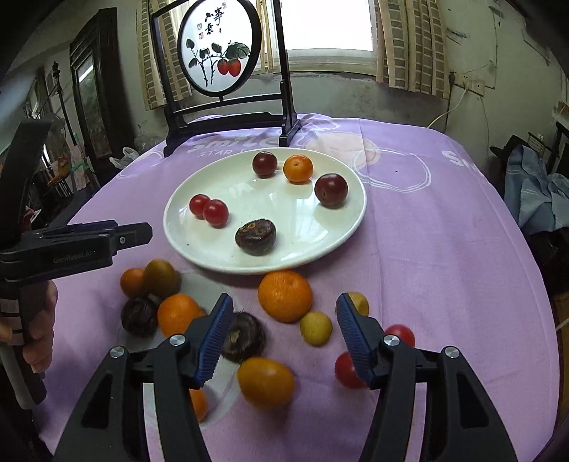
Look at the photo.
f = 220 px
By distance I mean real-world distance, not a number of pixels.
What distance is there between the spot at pixel 354,176 and the spot at pixel 190,371? ~10.9 in
How much is the distance from the spot at pixel 196,337 to the spot at pixel 445,333? Roughly 7.5 in in a straight line.
Camera-to-spot at pixel 190,371 range? 2.4 in, roughly.
Is the spot at pixel 445,333 more in the foreground than the spot at pixel 461,225? yes
What depth would a depth sensor at the camera report for the spot at pixel 225,178? Around 13.2 in.
the depth at the spot at pixel 196,337? 3.1 in.
